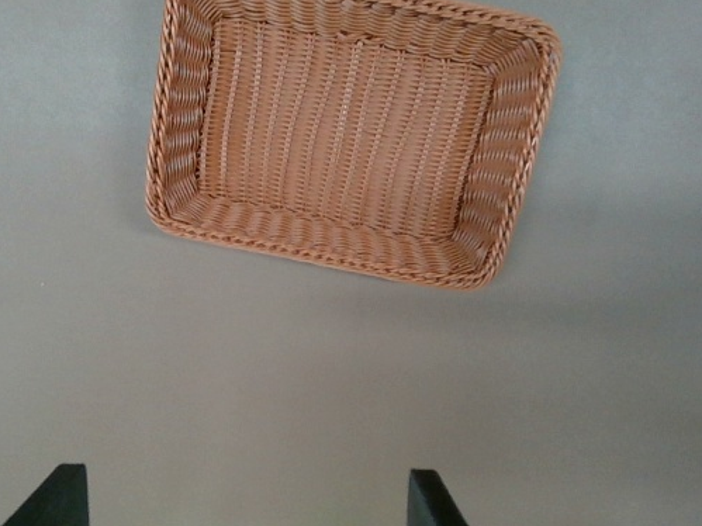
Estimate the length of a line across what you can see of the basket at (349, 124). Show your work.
True size: about 34.1 cm
Edge pixels: (157, 84), (532, 161)
Apparent size = sqrt((532 - 157)^2 + (161 - 84)^2) = 383 px
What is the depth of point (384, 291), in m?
0.59
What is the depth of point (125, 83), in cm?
54.0
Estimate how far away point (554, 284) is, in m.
0.58
